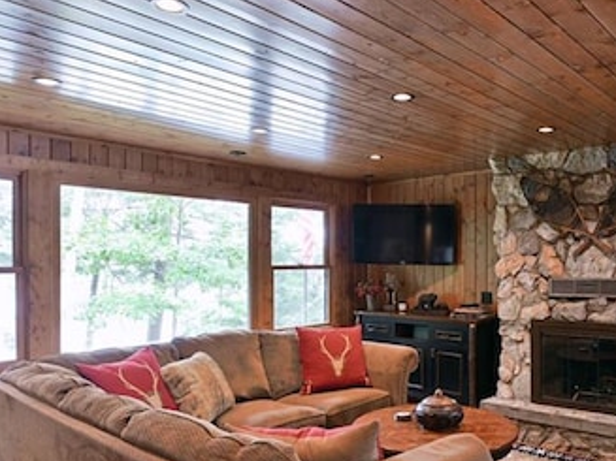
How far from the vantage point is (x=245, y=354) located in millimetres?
4127

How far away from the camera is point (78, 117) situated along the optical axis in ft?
13.0

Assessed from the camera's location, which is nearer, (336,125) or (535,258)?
(336,125)

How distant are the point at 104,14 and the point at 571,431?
4.21 meters

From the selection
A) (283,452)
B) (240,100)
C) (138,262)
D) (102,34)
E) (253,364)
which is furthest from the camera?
(138,262)

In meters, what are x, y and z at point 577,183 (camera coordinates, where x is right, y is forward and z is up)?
(2.26, 4.49, 0.40)

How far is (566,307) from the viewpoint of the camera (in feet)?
14.7

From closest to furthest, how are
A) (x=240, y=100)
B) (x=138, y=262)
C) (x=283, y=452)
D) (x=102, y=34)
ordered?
(x=283, y=452), (x=102, y=34), (x=240, y=100), (x=138, y=262)

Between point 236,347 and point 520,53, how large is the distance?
2.74 meters

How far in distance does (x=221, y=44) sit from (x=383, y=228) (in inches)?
145

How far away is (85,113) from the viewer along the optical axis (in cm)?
387

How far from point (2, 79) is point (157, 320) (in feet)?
7.66

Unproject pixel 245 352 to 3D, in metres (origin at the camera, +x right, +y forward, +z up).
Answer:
(-0.42, 4.14, -0.88)

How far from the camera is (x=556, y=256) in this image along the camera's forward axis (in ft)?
15.2

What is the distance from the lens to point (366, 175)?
6.16 meters

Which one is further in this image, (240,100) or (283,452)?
(240,100)

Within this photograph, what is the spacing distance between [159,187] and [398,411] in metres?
2.77

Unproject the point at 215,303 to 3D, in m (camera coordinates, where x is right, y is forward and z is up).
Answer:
(-0.80, 5.31, -0.68)

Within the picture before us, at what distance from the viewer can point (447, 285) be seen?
5.84m

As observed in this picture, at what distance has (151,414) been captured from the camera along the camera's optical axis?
2.00 metres

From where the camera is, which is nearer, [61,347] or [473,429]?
[473,429]

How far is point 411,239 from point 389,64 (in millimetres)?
3265

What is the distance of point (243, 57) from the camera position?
2.72 metres
